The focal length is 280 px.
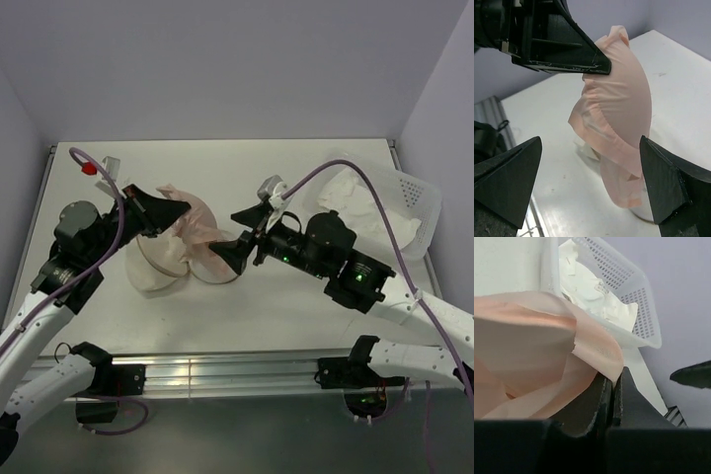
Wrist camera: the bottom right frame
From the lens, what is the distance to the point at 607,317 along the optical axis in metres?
0.73

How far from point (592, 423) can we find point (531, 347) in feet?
0.26

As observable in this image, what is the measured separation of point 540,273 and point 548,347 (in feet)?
1.81

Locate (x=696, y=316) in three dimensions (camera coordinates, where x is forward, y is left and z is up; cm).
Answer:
(76.1, -29.5, 11.0)

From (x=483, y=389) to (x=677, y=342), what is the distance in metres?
0.71

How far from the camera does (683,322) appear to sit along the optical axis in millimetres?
789

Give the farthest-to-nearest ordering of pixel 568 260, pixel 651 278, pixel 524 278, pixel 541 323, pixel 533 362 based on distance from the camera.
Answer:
pixel 651 278 > pixel 568 260 > pixel 524 278 > pixel 533 362 > pixel 541 323

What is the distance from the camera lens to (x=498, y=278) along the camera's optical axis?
0.56 m

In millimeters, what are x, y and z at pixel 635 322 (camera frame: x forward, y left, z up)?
(786, -122, 93)

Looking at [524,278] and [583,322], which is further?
[524,278]

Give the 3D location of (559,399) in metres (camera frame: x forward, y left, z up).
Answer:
(0.150, 0.016, -0.022)

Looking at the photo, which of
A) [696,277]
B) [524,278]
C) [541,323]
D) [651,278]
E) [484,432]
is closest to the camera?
[484,432]

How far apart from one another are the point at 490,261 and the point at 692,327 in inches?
21.23

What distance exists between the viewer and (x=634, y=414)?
0.08 m

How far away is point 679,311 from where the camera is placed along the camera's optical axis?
78.7 centimetres

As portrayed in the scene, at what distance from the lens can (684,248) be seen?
0.73m

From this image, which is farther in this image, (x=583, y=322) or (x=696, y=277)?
(x=696, y=277)

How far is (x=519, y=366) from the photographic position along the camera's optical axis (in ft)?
0.52

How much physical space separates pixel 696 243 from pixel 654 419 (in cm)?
75.7

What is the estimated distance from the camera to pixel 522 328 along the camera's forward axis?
13.5 cm

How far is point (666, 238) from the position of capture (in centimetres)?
75.7

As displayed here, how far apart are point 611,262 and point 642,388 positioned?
35.9 centimetres
